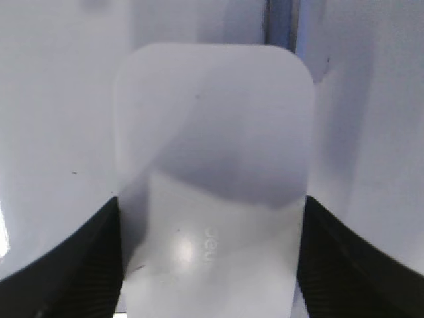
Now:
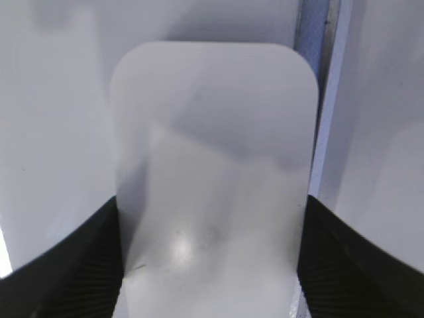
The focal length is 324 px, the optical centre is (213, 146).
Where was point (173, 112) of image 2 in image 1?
out of view
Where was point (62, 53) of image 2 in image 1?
out of view
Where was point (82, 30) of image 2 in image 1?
out of view
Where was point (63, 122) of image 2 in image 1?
out of view
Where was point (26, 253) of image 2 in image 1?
out of view
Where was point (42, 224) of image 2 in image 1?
out of view
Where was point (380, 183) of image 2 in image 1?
out of view
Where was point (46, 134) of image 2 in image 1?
out of view
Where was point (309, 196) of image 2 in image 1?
on the gripper
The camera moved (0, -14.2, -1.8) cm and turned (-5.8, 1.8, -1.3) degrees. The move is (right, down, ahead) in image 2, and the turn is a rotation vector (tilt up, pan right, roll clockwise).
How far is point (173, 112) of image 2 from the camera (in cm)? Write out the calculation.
Match in image 1: out of view, so can't triangulate
Estimated depth ≈ 9.9 cm
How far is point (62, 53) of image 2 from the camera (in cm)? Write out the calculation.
Match in image 1: out of view, so can't triangulate
Estimated depth ≈ 10.9 cm
